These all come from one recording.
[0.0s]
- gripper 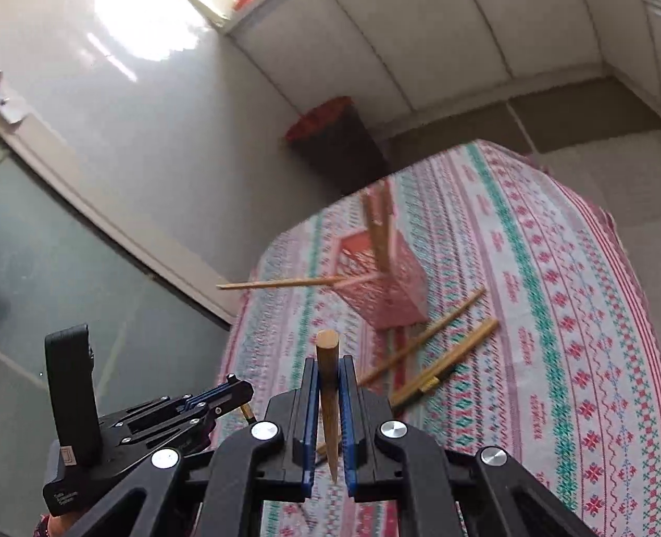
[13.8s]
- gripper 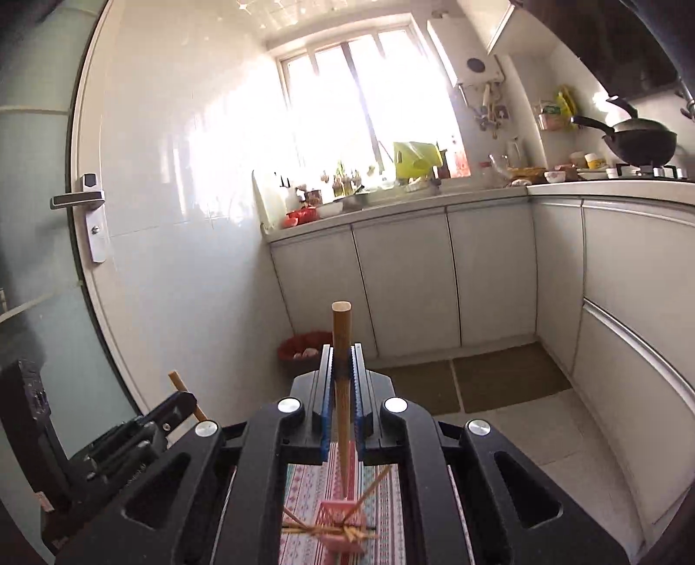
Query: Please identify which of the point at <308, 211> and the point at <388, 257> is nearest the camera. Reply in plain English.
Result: The closer one is the point at <388, 257>.
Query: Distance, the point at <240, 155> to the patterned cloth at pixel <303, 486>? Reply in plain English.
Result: Close to 122.9 centimetres.
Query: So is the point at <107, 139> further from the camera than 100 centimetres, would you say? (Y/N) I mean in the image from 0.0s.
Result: N
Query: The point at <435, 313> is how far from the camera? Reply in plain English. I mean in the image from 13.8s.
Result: The depth is 112.7 centimetres.
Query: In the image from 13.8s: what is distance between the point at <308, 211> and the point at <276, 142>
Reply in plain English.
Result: About 53.9 centimetres, straight-line.
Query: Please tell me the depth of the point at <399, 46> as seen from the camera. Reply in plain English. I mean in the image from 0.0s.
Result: Roughly 86.7 centimetres from the viewpoint.
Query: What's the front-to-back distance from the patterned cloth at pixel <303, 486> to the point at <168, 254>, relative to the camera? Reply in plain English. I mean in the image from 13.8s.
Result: It's 17.3 centimetres deeper.
